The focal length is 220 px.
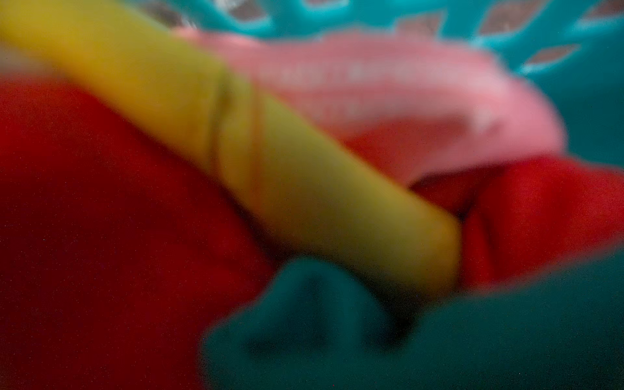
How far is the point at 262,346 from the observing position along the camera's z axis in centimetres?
5.5

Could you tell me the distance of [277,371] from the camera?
0.177 feet

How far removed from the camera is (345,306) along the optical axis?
5.6cm

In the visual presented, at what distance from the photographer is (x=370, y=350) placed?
0.056 metres

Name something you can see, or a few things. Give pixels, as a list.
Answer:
- yellow clothespin (304, 169)

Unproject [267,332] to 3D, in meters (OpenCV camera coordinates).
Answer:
(-0.010, 0.032, 0.054)

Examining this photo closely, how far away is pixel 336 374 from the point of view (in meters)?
0.053

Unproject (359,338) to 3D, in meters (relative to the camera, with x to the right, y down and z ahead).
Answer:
(0.013, 0.034, 0.055)

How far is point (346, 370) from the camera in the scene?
2.08 inches

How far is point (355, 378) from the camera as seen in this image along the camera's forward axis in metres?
0.054

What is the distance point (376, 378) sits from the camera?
0.189 ft
